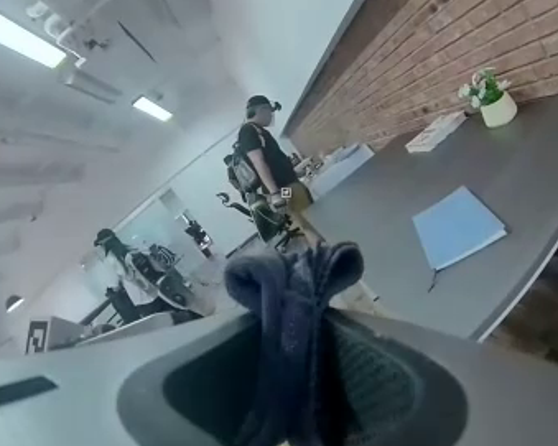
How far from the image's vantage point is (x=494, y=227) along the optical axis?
0.35m

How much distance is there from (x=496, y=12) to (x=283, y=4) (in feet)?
3.80

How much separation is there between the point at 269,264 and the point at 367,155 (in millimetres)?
1979

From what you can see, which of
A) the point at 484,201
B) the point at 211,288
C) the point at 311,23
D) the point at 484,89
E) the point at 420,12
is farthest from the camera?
the point at 211,288

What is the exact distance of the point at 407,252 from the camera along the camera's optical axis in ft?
1.68

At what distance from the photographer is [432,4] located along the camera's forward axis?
1.886 feet

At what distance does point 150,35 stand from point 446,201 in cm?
322.2

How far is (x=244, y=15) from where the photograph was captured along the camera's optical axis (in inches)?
67.72

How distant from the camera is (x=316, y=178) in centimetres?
195.9

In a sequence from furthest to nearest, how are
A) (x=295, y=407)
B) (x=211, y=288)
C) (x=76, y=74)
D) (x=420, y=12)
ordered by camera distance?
(x=211, y=288) → (x=76, y=74) → (x=420, y=12) → (x=295, y=407)

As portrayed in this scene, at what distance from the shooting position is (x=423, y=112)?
105.5cm

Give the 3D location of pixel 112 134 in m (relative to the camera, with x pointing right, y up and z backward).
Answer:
(-3.182, 1.598, -4.045)

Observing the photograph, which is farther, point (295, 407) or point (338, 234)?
point (338, 234)

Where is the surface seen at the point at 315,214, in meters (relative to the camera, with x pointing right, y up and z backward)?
(0.180, 0.039, -1.227)

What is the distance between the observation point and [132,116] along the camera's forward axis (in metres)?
3.98

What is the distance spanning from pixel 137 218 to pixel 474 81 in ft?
18.33

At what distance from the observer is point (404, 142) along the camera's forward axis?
1.18 metres

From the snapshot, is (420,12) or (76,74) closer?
(420,12)

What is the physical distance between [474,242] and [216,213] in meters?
4.92

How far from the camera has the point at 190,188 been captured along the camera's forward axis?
484.3cm

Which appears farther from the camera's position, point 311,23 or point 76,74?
point 76,74

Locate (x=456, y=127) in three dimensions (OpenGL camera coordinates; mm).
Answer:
(721, 370, -817)

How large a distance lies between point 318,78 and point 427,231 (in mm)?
1771
